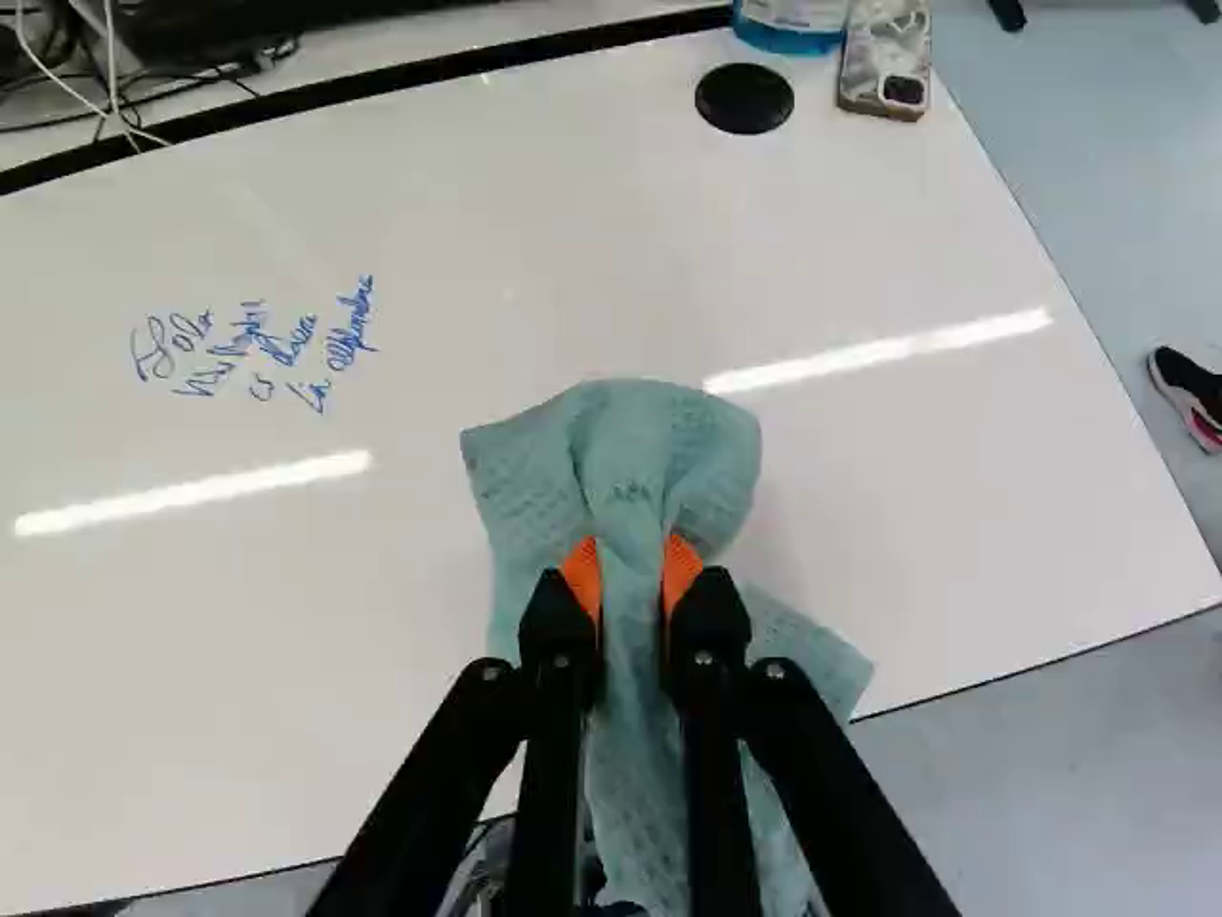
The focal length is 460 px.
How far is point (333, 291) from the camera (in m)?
0.355
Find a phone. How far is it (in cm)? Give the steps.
Position in the image: (884, 67)
Opposite edges: (842, 56), (928, 60)
Size in pixels = sqrt((928 - 842)^2 + (60 - 56)^2) = 86 px
True size: about 8.0 cm
Depth = focal length * true size / size in pixels = 460 * 8.0 / 86 = 42.8 cm
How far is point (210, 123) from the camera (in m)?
0.405
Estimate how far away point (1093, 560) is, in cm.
30.1
